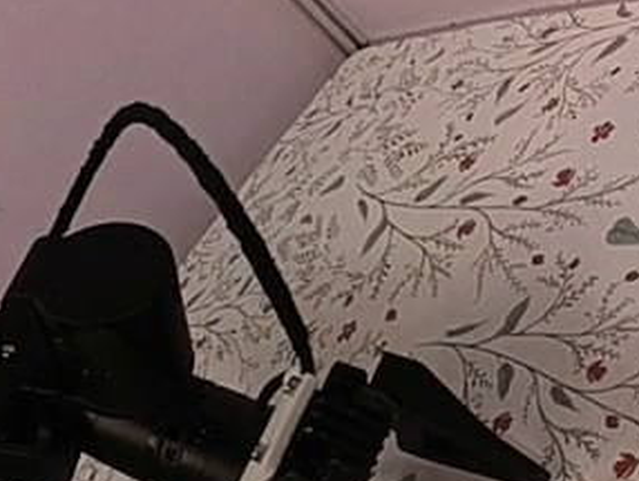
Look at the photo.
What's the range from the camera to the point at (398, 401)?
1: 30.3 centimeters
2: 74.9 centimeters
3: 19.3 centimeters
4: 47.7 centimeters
1
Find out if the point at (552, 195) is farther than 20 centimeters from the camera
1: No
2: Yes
2
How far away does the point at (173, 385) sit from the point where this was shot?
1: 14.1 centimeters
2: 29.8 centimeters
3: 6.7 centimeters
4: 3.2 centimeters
2
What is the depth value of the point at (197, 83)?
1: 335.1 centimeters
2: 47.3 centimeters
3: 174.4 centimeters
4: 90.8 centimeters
4
